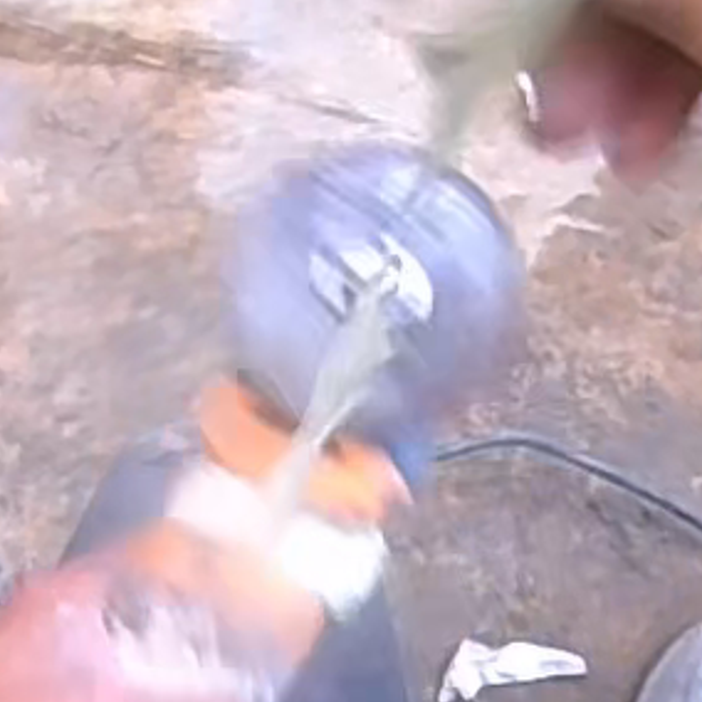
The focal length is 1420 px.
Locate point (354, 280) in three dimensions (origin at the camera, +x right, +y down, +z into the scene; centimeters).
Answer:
(0.1, -2.0, 40.8)

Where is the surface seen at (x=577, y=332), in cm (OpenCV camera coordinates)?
(11.9, -0.9, 76.1)

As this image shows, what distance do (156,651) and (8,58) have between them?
18.02 inches

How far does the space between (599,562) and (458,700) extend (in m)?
0.11

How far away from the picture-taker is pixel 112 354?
776 mm

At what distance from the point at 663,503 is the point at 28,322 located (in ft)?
1.17

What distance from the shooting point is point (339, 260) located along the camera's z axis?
1.347 feet

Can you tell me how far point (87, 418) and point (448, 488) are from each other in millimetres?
201

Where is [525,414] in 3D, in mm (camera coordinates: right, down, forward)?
(93, 34, 765)

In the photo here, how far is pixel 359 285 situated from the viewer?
407mm

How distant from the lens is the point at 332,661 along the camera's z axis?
0.53 metres

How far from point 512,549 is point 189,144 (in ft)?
0.93

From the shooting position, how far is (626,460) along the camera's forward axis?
2.503 feet

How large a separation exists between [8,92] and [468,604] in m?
0.37

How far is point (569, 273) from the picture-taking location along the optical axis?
77.4 cm

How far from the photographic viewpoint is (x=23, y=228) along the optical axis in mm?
769

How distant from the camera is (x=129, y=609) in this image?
1.344ft

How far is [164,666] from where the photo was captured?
0.39 m
